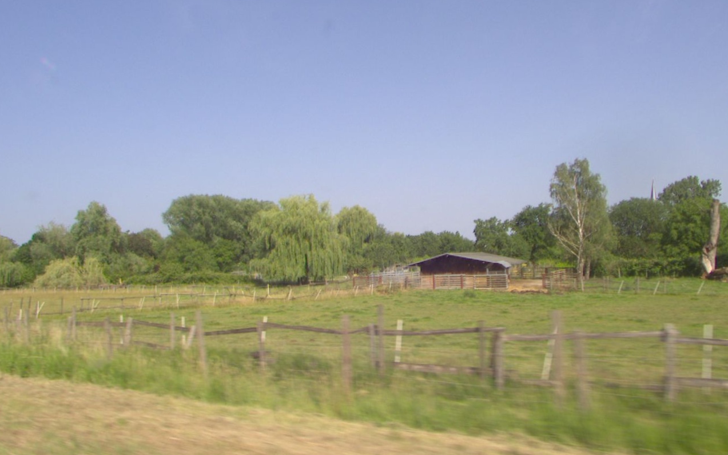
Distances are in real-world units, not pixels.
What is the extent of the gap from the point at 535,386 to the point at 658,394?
1968 mm

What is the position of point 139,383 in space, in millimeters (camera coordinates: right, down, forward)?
(-3976, 2661, 9861)

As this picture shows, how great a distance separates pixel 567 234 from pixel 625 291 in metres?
17.8

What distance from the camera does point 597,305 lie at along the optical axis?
40.0 metres

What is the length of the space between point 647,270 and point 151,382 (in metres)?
67.3

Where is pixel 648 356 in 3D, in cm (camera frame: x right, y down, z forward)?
(901, 392, 1729)

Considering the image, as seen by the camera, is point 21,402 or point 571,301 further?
point 571,301

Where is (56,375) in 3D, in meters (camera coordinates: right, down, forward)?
(-6.08, 2.81, 11.07)

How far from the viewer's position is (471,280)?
63613mm

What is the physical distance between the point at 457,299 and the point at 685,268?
32.2 meters

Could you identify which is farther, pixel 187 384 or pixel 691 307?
pixel 691 307

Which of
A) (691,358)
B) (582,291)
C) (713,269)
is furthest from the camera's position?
(713,269)

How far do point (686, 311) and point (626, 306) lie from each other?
15.7ft

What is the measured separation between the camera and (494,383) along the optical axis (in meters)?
10.1

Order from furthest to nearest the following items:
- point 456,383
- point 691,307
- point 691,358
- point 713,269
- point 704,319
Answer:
point 713,269, point 691,307, point 704,319, point 691,358, point 456,383

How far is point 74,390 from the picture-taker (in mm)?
8799

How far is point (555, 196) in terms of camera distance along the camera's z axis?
222ft

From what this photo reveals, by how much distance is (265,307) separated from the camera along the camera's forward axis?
47719 mm

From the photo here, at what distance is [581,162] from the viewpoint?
2613 inches

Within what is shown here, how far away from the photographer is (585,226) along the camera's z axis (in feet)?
210

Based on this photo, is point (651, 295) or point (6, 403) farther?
point (651, 295)

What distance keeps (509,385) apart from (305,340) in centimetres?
1509

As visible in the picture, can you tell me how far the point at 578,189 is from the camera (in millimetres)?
66454
